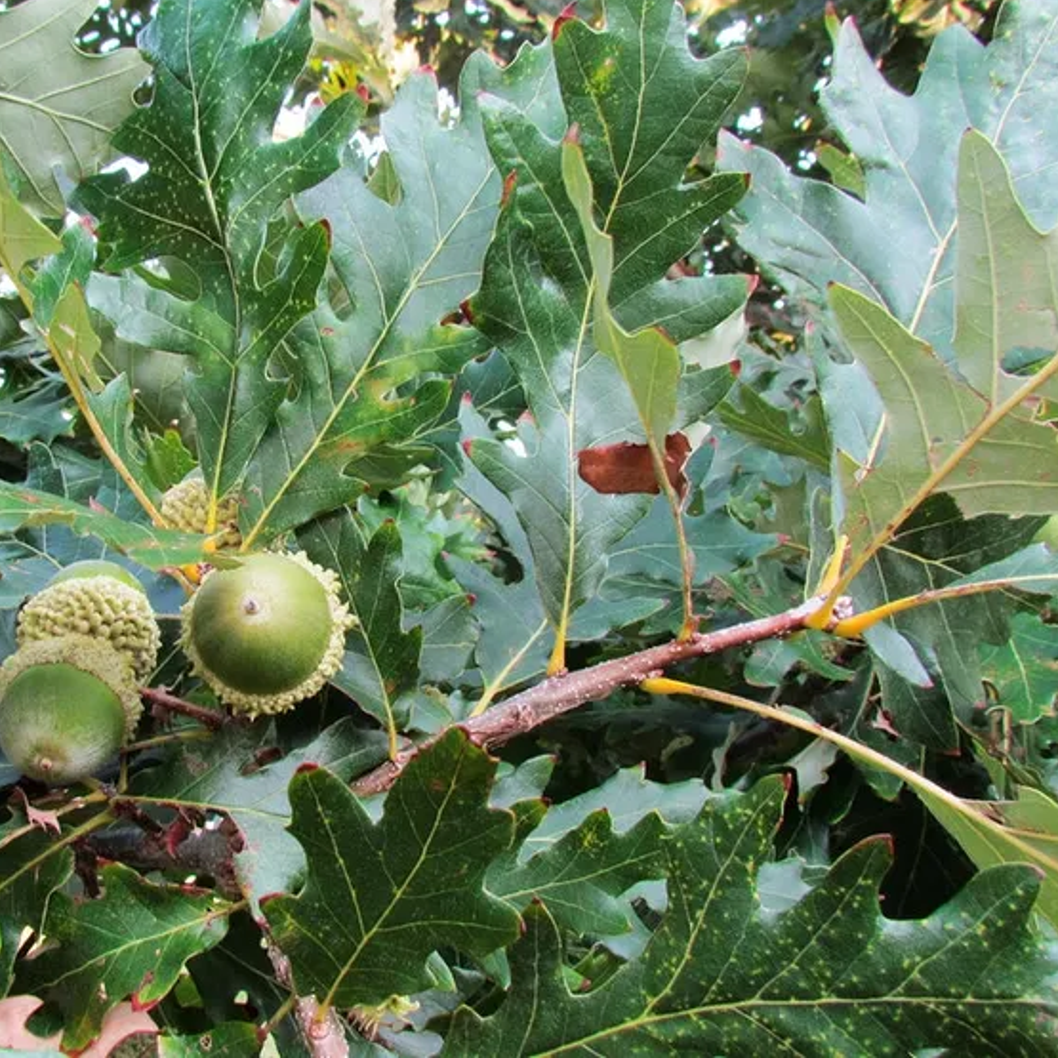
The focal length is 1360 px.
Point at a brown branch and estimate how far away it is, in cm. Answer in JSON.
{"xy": [593, 685], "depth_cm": 20.5}
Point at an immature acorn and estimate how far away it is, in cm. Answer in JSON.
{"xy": [265, 631], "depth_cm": 19.3}
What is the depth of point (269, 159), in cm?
20.1
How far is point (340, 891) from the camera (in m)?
0.174
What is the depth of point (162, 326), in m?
0.208
